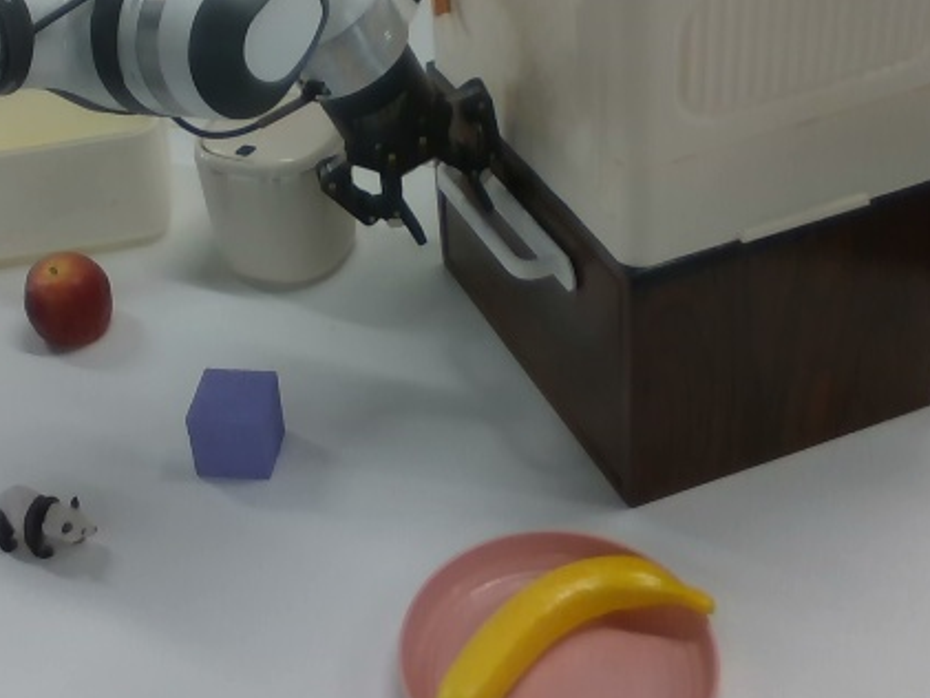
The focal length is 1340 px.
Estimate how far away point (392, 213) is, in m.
0.999
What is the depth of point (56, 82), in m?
0.838
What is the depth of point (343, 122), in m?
0.921
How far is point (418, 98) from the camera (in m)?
0.919
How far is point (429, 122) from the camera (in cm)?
95.4
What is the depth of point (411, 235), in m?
1.024
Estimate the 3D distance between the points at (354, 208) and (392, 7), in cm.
17.1
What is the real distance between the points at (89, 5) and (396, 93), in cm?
21.5
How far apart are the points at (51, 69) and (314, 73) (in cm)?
17.1
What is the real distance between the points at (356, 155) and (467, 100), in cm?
8.8
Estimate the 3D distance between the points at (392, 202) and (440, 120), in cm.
7.6
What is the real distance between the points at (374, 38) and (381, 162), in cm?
12.5
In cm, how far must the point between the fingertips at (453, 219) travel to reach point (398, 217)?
5.3
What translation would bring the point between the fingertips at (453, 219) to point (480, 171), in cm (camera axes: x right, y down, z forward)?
1.5, -3.6, -4.2
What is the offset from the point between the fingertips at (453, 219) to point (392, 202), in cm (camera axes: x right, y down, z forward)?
-5.0, -1.3, -3.9
